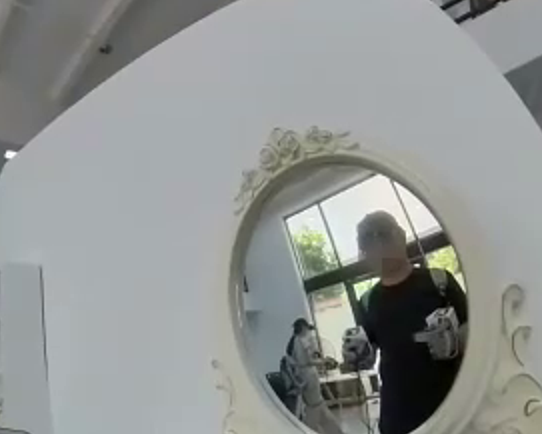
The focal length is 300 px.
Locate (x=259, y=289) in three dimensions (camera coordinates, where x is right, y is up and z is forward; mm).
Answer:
(-22, -158, 687)

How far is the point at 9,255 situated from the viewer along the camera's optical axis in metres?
1.824

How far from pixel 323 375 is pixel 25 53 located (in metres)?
5.722

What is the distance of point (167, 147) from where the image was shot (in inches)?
37.93

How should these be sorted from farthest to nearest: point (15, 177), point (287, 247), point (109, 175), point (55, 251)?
point (15, 177), point (55, 251), point (109, 175), point (287, 247)

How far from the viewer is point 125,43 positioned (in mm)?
4247

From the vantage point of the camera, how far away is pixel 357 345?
1.842ft

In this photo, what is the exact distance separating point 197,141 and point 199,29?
18.77 inches

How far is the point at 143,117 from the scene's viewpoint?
3.572ft

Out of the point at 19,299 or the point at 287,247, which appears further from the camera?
the point at 19,299

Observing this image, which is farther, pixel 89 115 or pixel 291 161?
pixel 89 115

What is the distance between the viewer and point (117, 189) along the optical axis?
107.4cm

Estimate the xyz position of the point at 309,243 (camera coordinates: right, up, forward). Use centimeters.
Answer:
(7.8, -5.2, 66.3)

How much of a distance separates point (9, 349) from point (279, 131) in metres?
1.555

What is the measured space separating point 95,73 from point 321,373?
5.451 m

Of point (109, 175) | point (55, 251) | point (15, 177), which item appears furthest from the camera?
point (15, 177)

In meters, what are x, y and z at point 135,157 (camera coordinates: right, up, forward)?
(-0.471, 0.239, 1.051)

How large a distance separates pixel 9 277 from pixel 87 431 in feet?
3.251

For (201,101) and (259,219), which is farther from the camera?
(201,101)

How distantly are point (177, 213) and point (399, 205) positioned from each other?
1.838 ft

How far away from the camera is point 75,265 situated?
3.742ft

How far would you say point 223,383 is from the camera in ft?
2.062

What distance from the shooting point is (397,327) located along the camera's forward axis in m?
0.540
